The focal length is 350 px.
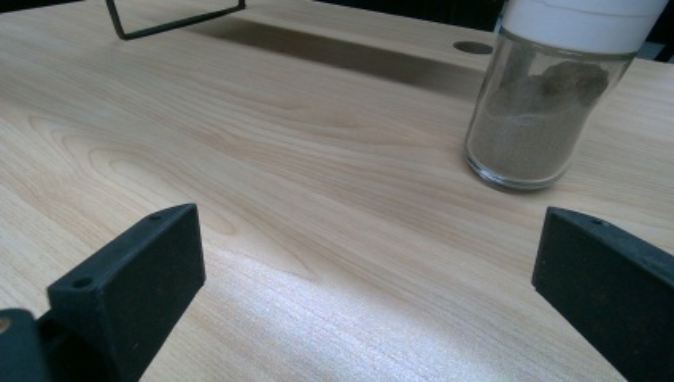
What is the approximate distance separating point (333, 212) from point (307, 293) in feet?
0.163

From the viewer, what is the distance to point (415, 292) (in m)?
0.141

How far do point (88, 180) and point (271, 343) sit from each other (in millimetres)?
144

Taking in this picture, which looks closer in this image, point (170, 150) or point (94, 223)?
point (94, 223)

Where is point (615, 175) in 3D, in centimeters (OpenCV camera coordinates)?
(17.3, -0.9, 21.3)

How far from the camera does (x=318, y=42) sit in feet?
1.299

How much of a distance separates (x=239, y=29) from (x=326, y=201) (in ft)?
1.085

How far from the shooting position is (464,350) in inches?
4.81

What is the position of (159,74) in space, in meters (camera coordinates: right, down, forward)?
(-0.158, -0.105, 0.308)

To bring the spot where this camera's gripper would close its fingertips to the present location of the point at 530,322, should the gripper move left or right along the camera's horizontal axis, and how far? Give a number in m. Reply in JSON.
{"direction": "right", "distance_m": 0.066}

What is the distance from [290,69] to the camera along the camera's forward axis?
0.327 m

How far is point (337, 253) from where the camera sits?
15.5 centimetres

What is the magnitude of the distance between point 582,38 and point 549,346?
12.2cm

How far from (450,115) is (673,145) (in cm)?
15.5

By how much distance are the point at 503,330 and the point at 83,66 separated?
38.6cm

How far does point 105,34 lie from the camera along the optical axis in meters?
0.388

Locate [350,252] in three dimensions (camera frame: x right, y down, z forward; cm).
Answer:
(0.6, 2.8, 15.6)

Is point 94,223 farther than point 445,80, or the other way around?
point 445,80

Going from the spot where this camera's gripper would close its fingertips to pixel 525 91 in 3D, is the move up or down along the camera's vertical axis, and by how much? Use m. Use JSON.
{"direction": "up", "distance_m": 0.053}

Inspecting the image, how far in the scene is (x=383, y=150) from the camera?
224mm

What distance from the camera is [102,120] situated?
0.241 m

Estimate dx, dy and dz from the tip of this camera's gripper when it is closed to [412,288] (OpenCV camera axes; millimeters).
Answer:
(22, 34, 29)

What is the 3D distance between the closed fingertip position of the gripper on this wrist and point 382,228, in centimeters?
5.9

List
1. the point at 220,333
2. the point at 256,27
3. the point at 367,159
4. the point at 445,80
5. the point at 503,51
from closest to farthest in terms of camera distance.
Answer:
the point at 220,333 → the point at 503,51 → the point at 367,159 → the point at 445,80 → the point at 256,27

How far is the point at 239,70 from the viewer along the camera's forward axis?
320 millimetres

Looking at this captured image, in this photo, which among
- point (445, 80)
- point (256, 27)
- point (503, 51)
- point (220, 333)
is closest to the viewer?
point (220, 333)

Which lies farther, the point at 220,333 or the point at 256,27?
the point at 256,27
